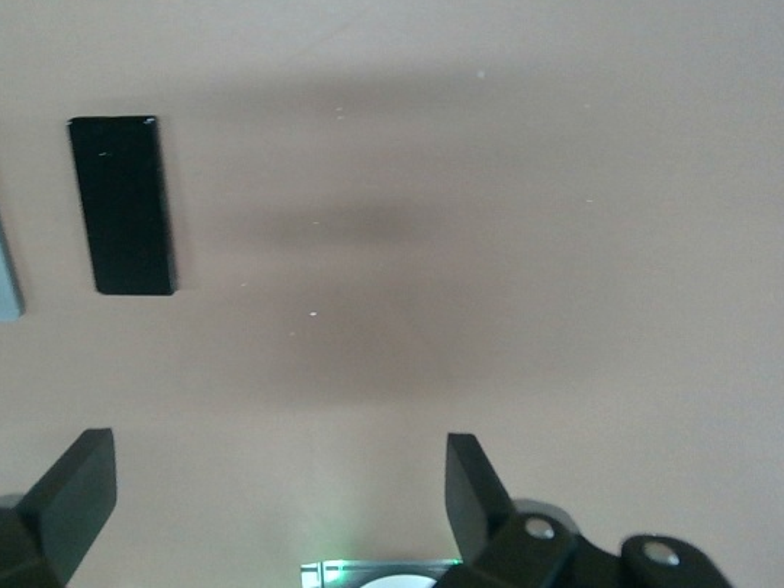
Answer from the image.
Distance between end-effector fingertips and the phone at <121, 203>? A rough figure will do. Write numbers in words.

Thirty-six centimetres.

